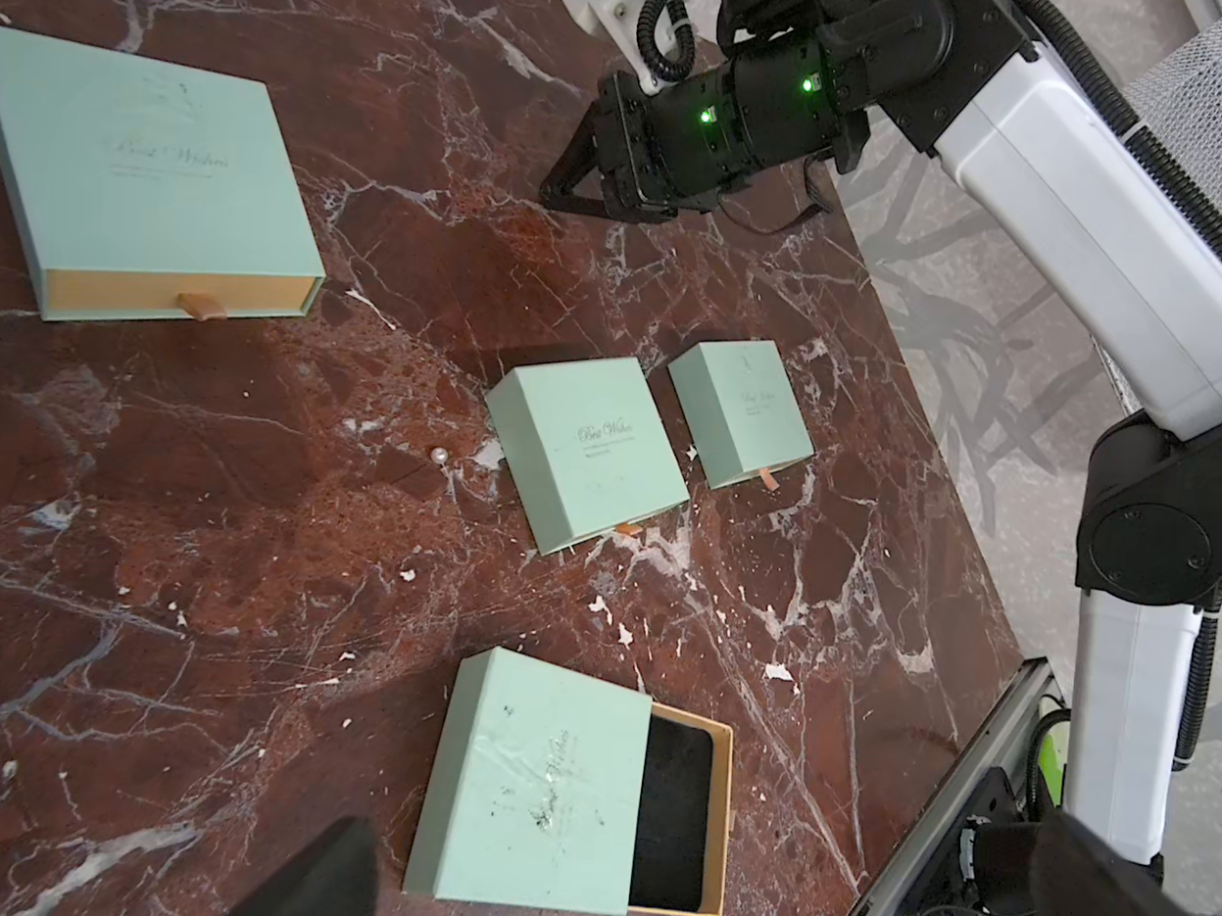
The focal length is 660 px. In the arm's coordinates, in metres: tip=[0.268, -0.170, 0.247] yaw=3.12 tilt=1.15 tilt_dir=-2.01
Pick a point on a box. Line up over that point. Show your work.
Box: pixel (532, 777)
Where the gripper would land: (282, 865)
Offset right in the image: about 0.080 m
Offset up in the image: about 0.032 m
Image right, in the arm's axes = (cos(yaw), sin(yaw)) = (cos(3.12), sin(3.12)) = (-1.000, 0.022)
Image up, in the arm's axes = (-sin(yaw), cos(yaw)) = (-0.022, -1.000)
Move = offset right * image right + offset up * image up = 0.080 * (-1.000, 0.022) + 0.032 * (-0.022, -1.000) = (-0.081, -0.030) m
Target = tip + move = (0.268, -0.170) + (-0.081, -0.030) = (0.187, -0.200) m
Length of the move = sqrt((-0.081)^2 + (-0.030)^2) = 0.086 m
Already lined up (within 0.02 m)? 0.086 >= 0.02, so no
